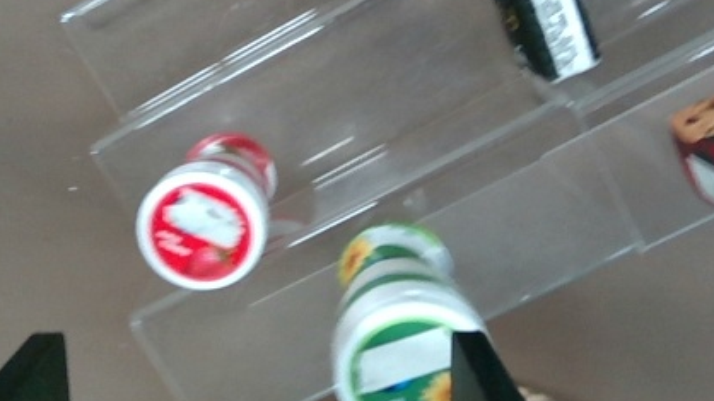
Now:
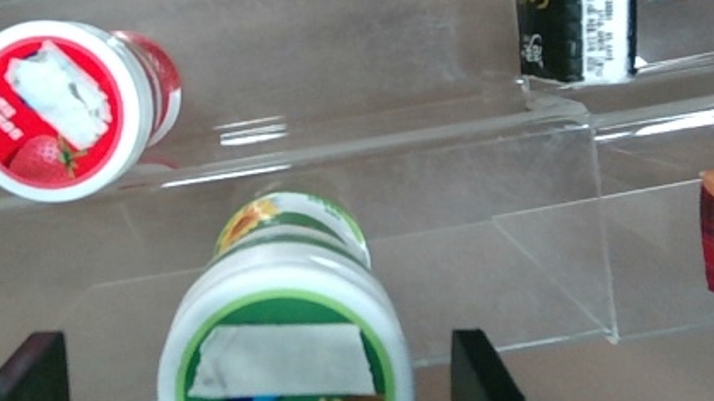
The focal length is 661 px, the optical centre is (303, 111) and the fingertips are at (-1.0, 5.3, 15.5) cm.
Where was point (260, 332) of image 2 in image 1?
[388, 347]
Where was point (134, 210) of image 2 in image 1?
[275, 268]
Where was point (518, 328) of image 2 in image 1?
[566, 265]
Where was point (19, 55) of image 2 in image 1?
[169, 202]
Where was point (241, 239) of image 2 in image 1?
[356, 279]
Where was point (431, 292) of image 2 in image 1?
[498, 260]
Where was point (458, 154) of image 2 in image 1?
[485, 161]
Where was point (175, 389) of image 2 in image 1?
[350, 392]
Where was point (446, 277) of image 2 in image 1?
[505, 246]
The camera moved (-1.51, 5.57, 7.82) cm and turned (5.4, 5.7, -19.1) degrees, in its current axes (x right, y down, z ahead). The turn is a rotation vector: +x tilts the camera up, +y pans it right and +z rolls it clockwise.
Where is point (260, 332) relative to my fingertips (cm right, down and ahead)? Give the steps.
Match in image 1: (388, 347)
Lens distortion: small
Corrected for the turn = (388, 347) rotated by (-5.4, -5.7, 19.1) degrees = (230, 423)
Parallax in y = 423 - 332 = 91 px
Pixels from centre = 423 - 111 = 312 px
Depth = (focal length · move down - pixels from centre · move ahead) / parallax = (661 · 5.57 - 312 · 7.82) / 91 = (3681.77 - 2439.84) / 91 = 1241.93 / 91 = 13.6 cm
Right of the camera = (x - centre x) · depth / focal length = (260 - 303) · 13.6 / 661 = -0.9 cm
Down from the camera = (y - centre y) · depth / focal length = (332 - 111) · 13.6 / 661 = 4.5 cm
Offset = (right, down, depth) - fingertips = (-0.9, 4.5, 13.6) - (-1.0, 5.3, 15.5) = (0.1, -0.8, -1.9) cm
Between the fingers? maybe
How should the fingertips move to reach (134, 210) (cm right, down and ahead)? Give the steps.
Match in image 1: (275, 268)
Lens distortion: small
Corrected for the turn = (275, 268) rotated by (-5.4, -5.7, 19.1) degrees = (146, 307)
Parallax in y = 307 - 210 = 97 px
Pixels from centre = 307 - 111 = 196 px
Depth = (focal length · move down - pixels from centre · move ahead) / parallax = (661 · 5.57 - 196 · 7.82) / 97 = (3681.77 - 1532.72) / 97 = 2149.05 / 97 = 22.2 cm
Right of the camera = (x - centre x) · depth / focal length = (134 - 303) · 22.2 / 661 = -5.7 cm
Down from the camera = (y - centre y) · depth / focal length = (210 - 111) · 22.2 / 661 = 3.3 cm
Offset = (right, down, depth) - fingertips = (-5.7, 3.3, 22.2) - (-1.0, 5.3, 15.5) = (-4.7, -2.0, 6.7) cm
Between the fingers? no
